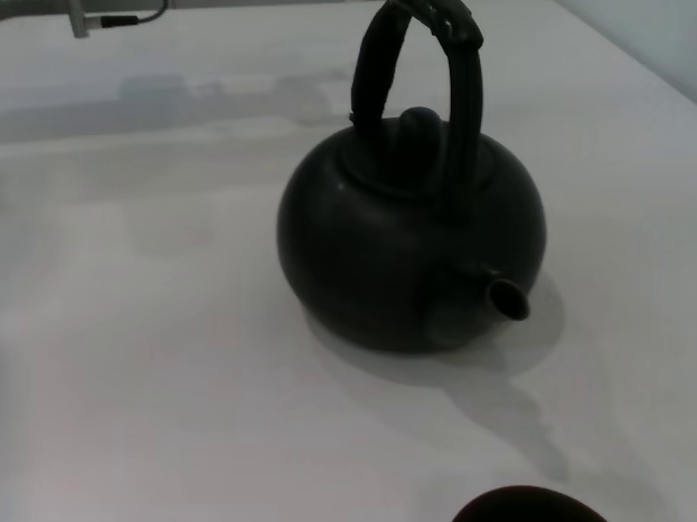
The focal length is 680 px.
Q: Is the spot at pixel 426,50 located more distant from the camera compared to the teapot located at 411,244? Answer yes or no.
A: yes
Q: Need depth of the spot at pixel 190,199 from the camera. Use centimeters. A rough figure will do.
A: The depth is 42 cm.
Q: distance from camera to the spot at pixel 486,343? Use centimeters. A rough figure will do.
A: Around 33 cm.
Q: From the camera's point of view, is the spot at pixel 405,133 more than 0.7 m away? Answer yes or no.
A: no
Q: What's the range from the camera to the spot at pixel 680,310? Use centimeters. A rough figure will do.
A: The camera is 35 cm from the spot at pixel 680,310.
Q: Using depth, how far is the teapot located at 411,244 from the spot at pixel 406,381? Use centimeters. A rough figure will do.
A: They're about 7 cm apart.
